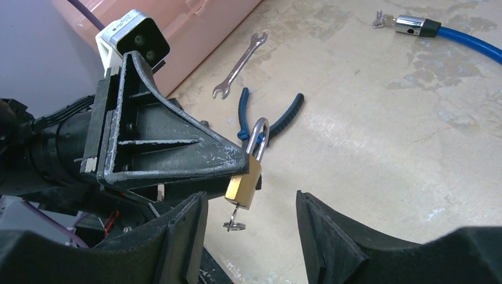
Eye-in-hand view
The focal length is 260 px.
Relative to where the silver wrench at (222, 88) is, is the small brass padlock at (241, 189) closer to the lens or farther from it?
closer
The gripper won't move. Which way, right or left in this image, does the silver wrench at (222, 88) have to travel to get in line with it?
right
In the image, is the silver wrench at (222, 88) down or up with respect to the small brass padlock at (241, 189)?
up
